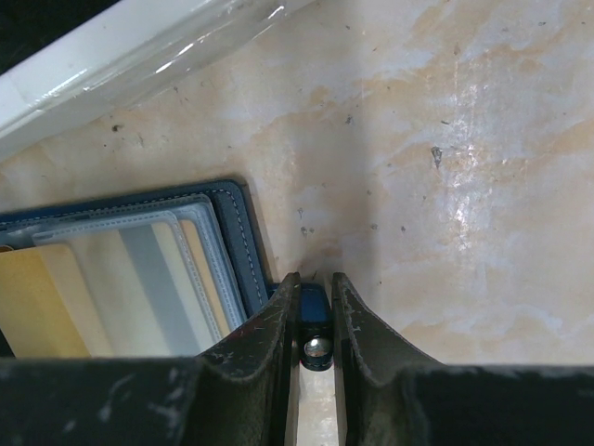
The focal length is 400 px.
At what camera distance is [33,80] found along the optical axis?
0.240ft

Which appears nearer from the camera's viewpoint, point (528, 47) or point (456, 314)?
point (528, 47)

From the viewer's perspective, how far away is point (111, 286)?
153 millimetres

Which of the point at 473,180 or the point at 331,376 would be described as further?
the point at 331,376

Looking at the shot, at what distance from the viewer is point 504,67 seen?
0.379ft

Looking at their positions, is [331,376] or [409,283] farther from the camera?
[331,376]

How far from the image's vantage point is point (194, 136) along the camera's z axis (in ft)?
0.46

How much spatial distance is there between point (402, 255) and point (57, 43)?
0.11 metres

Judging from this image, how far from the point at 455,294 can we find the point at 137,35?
0.13 m

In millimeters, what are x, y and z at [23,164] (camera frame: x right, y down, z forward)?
(-99, -21, 153)

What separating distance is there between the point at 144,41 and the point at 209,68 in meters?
0.06

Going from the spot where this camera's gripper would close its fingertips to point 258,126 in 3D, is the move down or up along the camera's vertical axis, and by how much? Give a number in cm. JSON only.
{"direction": "up", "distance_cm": 5.3}

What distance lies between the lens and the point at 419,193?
0.13 m

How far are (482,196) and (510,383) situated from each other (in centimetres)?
11.1

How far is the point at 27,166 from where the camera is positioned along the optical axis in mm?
153

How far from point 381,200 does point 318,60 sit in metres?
0.05

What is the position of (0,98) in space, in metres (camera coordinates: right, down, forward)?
(-0.053, -0.022, 0.075)

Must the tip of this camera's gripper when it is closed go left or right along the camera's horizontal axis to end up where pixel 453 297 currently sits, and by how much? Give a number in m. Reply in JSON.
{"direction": "right", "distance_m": 0.050}

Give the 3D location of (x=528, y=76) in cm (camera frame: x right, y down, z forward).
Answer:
(7.0, -4.4, 11.5)

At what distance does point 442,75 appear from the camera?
0.392 ft

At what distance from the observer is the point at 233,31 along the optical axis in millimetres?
122

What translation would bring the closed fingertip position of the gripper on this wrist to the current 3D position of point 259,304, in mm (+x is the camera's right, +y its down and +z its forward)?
(-22, 9, 1)

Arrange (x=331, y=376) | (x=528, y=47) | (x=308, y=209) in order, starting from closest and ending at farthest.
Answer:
(x=528, y=47), (x=308, y=209), (x=331, y=376)

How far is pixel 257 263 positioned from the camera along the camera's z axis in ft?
0.48

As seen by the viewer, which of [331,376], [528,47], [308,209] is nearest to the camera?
[528,47]

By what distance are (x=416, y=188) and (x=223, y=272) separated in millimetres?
73

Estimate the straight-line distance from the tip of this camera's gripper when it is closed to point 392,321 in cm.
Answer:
3.4
